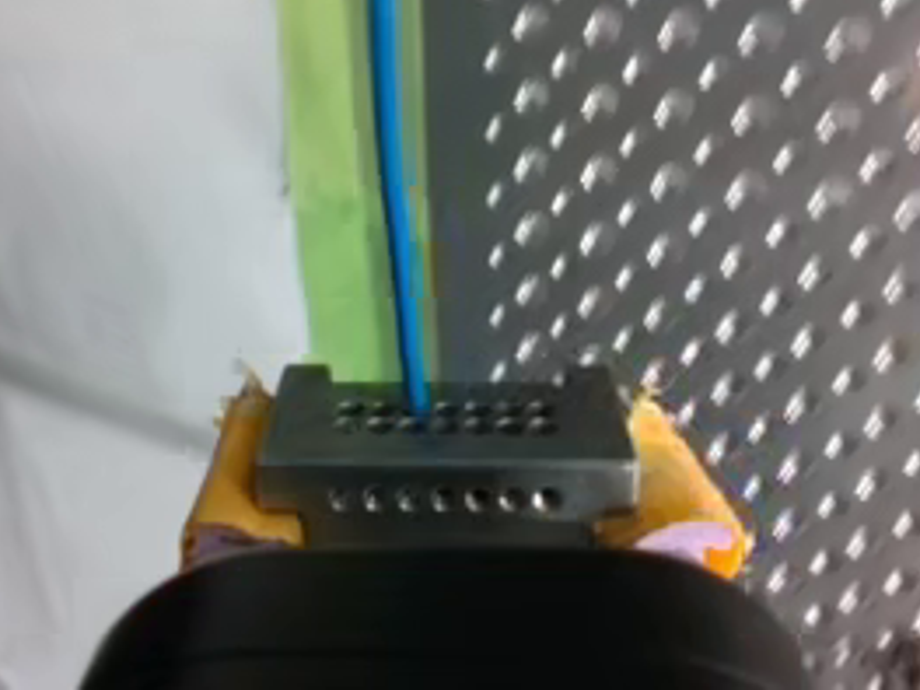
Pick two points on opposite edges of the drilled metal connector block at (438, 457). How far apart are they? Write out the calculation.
Real size ≈ 3.9 cm
Opposite edges: (260, 457), (631, 457)
Apparent size = 631 - 260 = 371 px
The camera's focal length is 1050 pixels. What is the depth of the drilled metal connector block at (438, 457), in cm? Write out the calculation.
Depth = focal length · real size / apparent size = 1050 · 3.9 / 371 = 11.0 cm
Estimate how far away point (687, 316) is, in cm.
29.4
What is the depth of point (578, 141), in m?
0.29
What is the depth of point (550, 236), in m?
0.30
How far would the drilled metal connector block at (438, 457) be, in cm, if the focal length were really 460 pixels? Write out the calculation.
Depth = focal length · real size / apparent size = 460 · 3.9 / 371 = 4.8 cm
